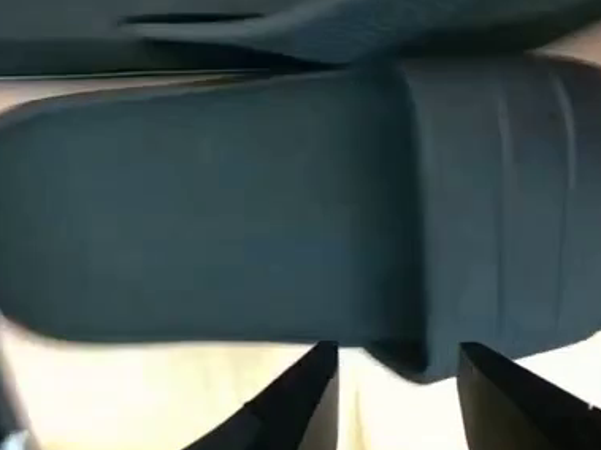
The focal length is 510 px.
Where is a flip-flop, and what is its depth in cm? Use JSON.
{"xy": [478, 159], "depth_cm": 15.0}
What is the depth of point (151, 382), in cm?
20.5
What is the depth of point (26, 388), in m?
0.195
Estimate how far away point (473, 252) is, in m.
0.155
